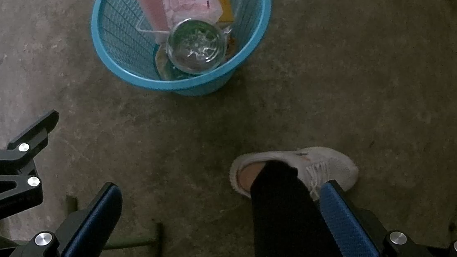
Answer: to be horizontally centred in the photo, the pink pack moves right.
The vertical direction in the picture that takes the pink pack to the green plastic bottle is down.
